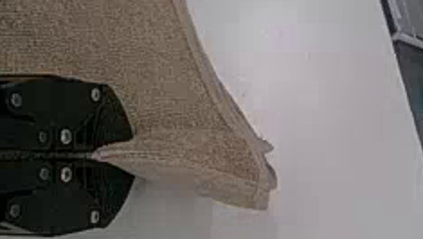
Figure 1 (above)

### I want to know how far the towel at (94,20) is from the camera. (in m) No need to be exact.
Roughly 0.26 meters

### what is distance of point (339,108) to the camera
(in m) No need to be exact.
Roughly 0.33 meters

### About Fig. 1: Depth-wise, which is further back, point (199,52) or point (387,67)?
Point (387,67)

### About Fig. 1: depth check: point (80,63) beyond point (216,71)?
No

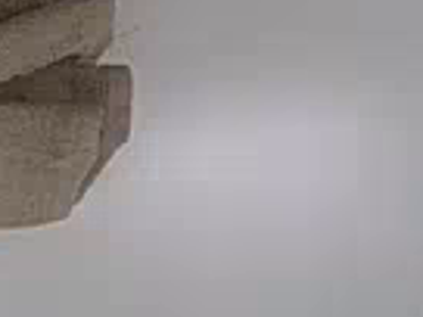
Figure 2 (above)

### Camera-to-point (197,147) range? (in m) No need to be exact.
Roughly 0.42 meters

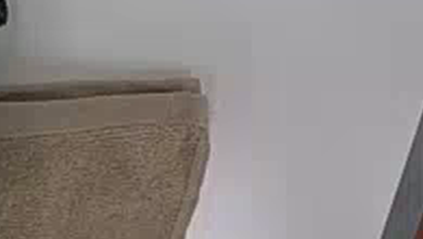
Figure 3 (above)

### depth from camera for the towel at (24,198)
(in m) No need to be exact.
Roughly 0.22 meters

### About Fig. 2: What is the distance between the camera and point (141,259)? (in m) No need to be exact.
Roughly 0.45 meters

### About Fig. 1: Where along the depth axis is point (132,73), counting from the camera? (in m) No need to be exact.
Roughly 0.26 meters

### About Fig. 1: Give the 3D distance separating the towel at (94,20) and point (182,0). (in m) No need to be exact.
Roughly 0.07 meters

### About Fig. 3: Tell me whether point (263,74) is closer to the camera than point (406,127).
Yes

